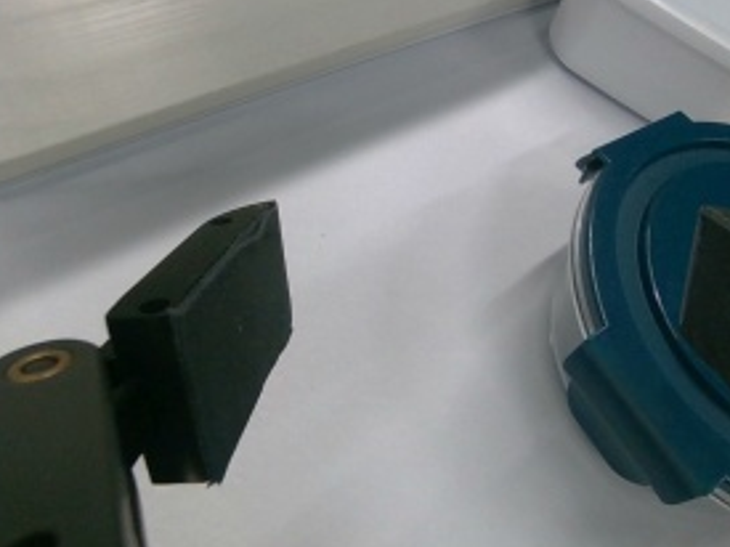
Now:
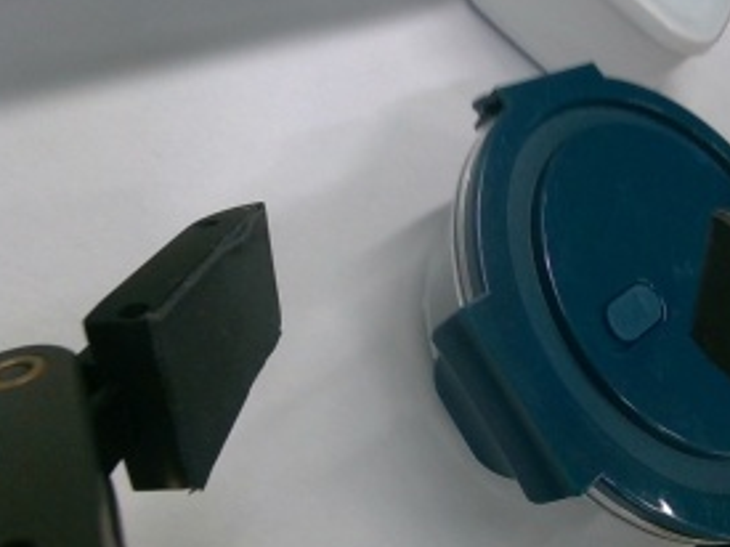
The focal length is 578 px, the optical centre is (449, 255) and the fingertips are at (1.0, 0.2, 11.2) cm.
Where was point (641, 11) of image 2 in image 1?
[723, 54]
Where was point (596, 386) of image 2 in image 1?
[713, 400]
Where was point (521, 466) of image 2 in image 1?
[654, 473]
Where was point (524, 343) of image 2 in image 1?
[643, 366]
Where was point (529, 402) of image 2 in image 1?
[653, 415]
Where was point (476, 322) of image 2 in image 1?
[599, 350]
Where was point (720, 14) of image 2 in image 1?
out of view
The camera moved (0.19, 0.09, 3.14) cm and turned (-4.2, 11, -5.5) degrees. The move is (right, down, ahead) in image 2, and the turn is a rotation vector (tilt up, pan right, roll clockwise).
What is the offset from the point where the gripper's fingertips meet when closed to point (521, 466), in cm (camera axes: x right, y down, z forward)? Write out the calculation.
Same point in image 1: (654, 473)
Lens distortion: small
With the camera's turn undone = (654, 473) rotated by (4.2, -11, 5.5) degrees = (514, 430)
Disparity in y = 430 - 466 = -36 px
Pixels from centre = 430 - 255 = 175 px
Depth = (focal length * move down - pixels from centre * move ahead) / disparity = (578 * 0.09 - 175 * 3.14) / (-36) = (52.02 - 549.5) / (-36) = -497.48 / (-36) = 13.8 cm
Right of the camera = (x - centre x) * depth / focal length = (521 - 449) * 13.8 / 578 = 1.7 cm
Down from the camera = (y - centre y) * depth / focal length = (466 - 255) * 13.8 / 578 = 5.0 cm
From the fingertips = (right, down, depth) - fingertips = (1.7, 5.0, 13.8) - (1.0, 0.2, 11.2) = (0.7, 4.8, 2.6) cm
If I closed now, would that point be between the fingertips? no
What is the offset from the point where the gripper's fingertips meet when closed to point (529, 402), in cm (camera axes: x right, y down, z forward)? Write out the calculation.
Same point in image 1: (653, 415)
Lens distortion: small
With the camera's turn undone = (653, 415) rotated by (4.2, -11, 5.5) degrees = (519, 377)
Disparity in y = 377 - 402 = -25 px
Pixels from centre = 377 - 255 = 122 px
Depth = (focal length * move down - pixels from centre * move ahead) / disparity = (578 * 0.09 - 122 * 3.14) / (-25) = (52.02 - 383.08) / (-25) = -331.06 / (-25) = 13.2 cm
Right of the camera = (x - centre x) * depth / focal length = (529 - 449) * 13.2 / 578 = 1.8 cm
Down from the camera = (y - centre y) * depth / focal length = (402 - 255) * 13.2 / 578 = 3.4 cm
From the fingertips = (right, down, depth) - fingertips = (1.8, 3.4, 13.2) - (1.0, 0.2, 11.2) = (0.8, 3.2, 2.0) cm
If I closed now, would that point be between the fingertips? no
